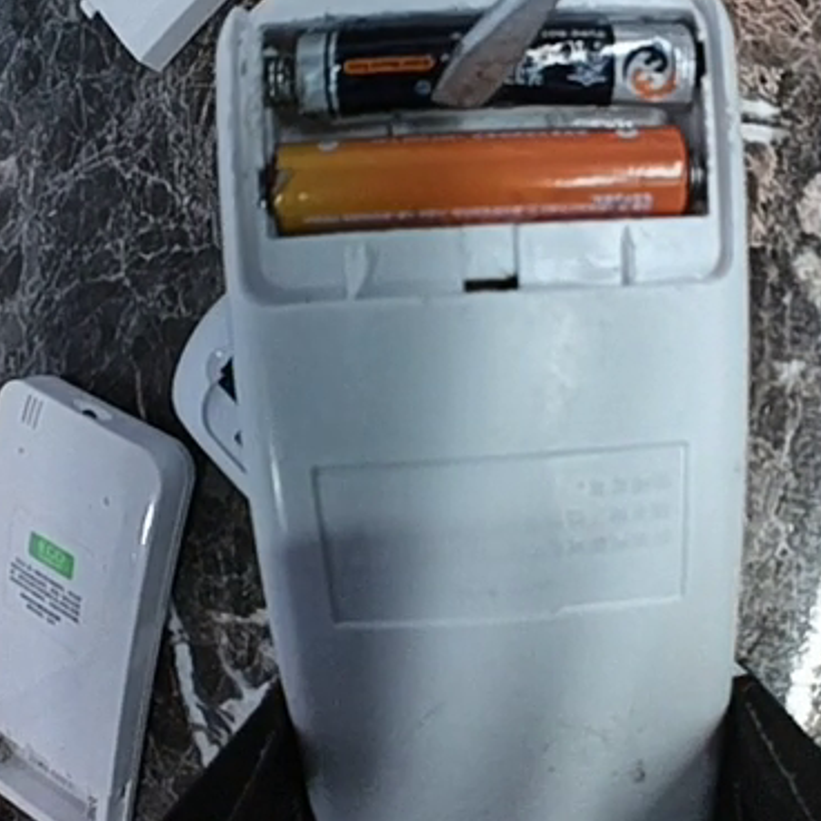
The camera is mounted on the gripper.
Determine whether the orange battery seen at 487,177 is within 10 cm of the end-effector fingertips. Yes.
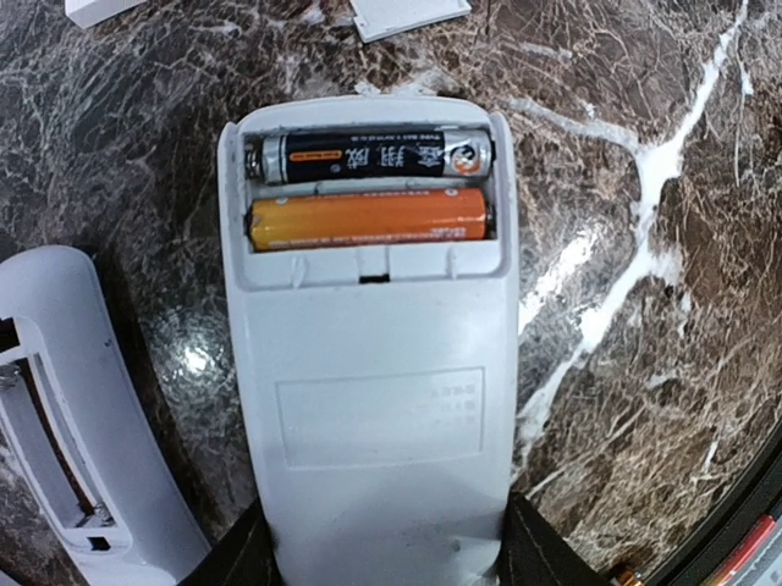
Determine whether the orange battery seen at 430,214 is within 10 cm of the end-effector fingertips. Yes.
